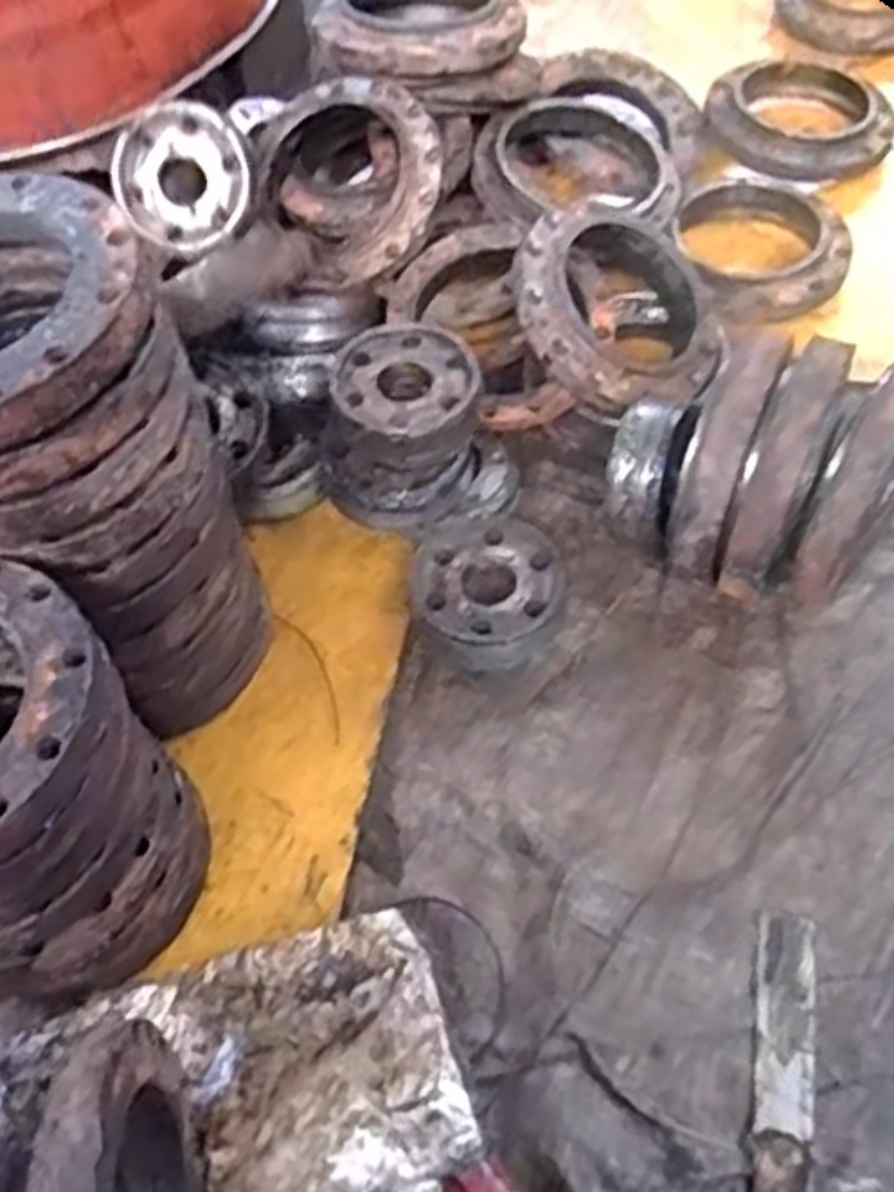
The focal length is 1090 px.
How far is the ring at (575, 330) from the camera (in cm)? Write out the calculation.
Edge pixels: (612, 209), (613, 418)
Real size ≈ 18.4 cm
Apparent size = √((613 - 612)² + (418 - 209)²) = 209 px
Depth = focal length × real size / apparent size = 1090 × 18.4 / 209 = 96.0 cm
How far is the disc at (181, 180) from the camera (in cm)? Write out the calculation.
Edge pixels: (183, 99), (183, 261)
Real size ≈ 14.3 cm
Apparent size = 261 - 99 = 162 px
Depth = focal length × real size / apparent size = 1090 × 14.3 / 162 = 96.2 cm
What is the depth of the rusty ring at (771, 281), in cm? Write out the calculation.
Edge pixels: (682, 246), (852, 246)
Real size ≈ 17.1 cm
Apparent size = 852 - 682 = 170 px
Depth = focal length × real size / apparent size = 1090 × 17.1 / 170 = 109.6 cm
